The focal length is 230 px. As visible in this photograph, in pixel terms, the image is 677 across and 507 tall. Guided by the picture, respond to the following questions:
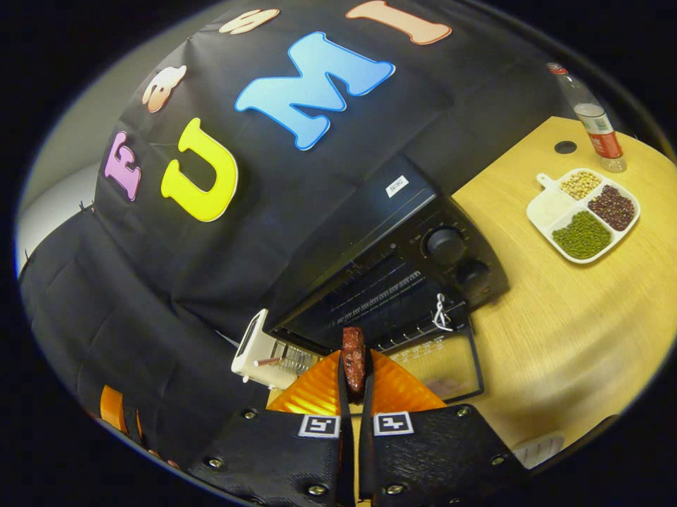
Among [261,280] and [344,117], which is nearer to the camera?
[344,117]

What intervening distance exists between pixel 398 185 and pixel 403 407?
246 mm

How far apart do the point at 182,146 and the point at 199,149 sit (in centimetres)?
8.7

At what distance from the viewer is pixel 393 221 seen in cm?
19.8

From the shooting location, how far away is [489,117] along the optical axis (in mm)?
343

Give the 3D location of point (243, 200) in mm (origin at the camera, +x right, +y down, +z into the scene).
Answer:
(-279, -175, 612)

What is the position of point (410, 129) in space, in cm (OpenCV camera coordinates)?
(15.4, -31.6, 42.0)

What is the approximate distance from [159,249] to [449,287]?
1035 millimetres

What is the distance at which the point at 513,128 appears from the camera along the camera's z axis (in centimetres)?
33.5

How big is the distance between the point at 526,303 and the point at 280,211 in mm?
602

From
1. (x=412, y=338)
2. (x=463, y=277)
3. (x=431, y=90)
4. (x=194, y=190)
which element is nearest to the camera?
(x=463, y=277)

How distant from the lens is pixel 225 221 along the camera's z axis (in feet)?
2.160

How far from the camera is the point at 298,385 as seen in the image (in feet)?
0.299

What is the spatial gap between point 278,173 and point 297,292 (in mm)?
403

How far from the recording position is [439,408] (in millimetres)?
59

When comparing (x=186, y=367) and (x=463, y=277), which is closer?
(x=463, y=277)

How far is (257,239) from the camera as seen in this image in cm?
68.1

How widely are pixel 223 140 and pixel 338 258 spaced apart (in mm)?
556

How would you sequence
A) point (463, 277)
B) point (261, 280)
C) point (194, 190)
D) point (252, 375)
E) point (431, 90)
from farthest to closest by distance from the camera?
point (261, 280)
point (194, 190)
point (252, 375)
point (431, 90)
point (463, 277)

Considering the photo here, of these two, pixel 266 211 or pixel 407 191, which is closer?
pixel 407 191

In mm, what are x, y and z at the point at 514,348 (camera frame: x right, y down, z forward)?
(189, 117, 173)

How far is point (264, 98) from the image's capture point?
425mm

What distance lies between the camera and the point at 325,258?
0.290 m
